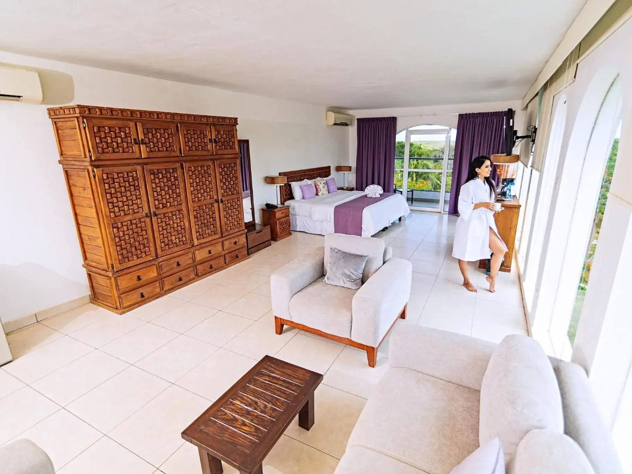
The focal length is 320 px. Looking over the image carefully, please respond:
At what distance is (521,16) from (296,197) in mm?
4729

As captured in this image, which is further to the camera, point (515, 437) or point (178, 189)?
point (178, 189)

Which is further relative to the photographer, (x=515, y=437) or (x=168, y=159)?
(x=168, y=159)

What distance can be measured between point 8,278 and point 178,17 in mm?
2851

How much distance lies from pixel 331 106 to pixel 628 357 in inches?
278

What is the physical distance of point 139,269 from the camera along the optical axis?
3.47 m

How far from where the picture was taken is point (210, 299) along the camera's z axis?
3.62m

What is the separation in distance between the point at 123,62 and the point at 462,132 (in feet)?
20.9

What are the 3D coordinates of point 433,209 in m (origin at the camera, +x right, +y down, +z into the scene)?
(2.93, -0.69, 7.78)

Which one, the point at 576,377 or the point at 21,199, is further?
the point at 21,199

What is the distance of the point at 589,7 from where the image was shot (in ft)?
5.56

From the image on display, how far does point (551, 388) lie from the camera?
1115 millimetres

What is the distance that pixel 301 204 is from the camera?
240 inches

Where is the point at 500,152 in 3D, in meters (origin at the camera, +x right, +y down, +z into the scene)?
(3.97, -1.81, 6.65)

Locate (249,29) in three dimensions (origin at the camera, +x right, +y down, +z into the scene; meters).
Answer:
(-0.45, -1.42, 2.18)

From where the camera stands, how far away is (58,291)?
337 cm

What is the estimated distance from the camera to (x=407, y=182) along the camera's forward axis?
26.6 ft

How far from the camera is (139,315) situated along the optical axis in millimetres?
3314

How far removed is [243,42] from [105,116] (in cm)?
154

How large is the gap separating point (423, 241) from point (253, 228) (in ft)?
9.51

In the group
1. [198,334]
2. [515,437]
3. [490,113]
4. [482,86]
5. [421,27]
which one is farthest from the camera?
[490,113]

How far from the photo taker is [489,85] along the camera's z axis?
14.7 feet

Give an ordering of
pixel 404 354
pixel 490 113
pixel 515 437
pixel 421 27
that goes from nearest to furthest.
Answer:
pixel 515 437 < pixel 404 354 < pixel 421 27 < pixel 490 113
